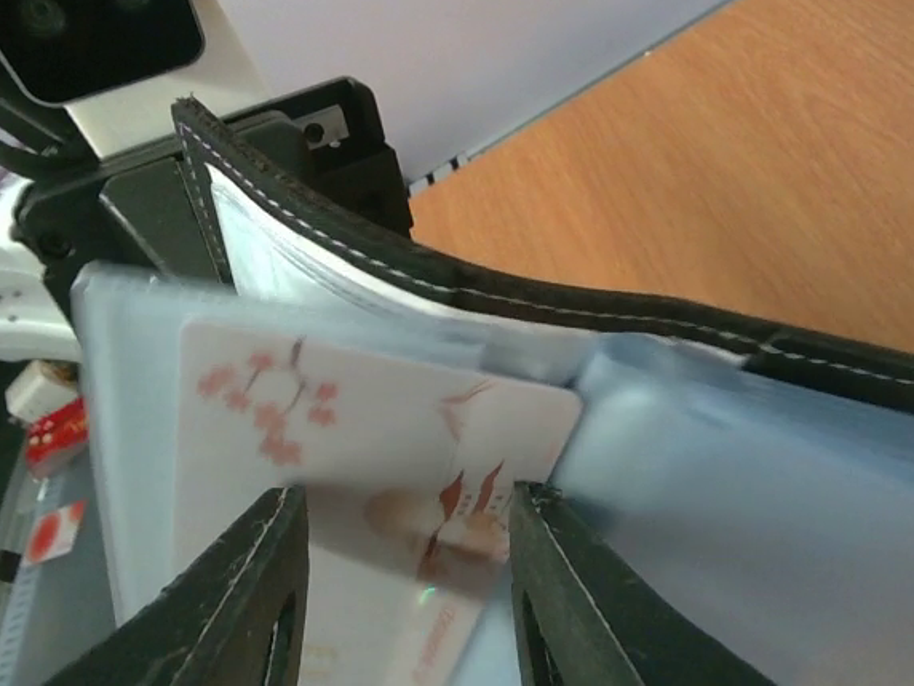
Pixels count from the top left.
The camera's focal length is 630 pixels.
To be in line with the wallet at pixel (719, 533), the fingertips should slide 43 millimeters to the right.
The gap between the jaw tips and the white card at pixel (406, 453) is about 11 millimeters.
